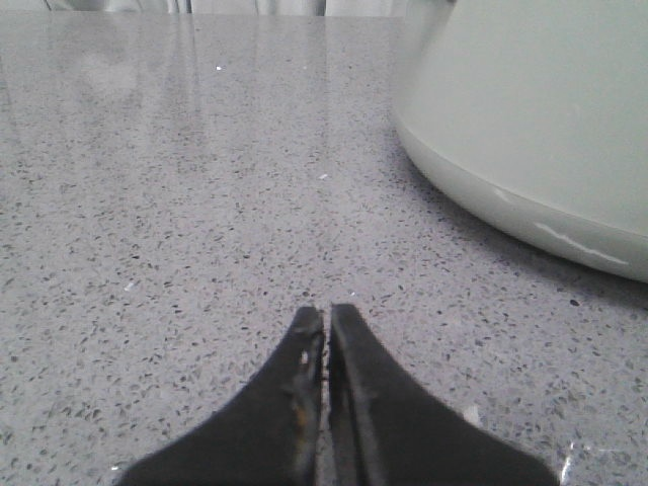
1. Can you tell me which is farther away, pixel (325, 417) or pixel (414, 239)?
pixel (414, 239)
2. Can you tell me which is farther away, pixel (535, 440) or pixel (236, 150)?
pixel (236, 150)
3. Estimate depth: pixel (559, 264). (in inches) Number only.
8.6
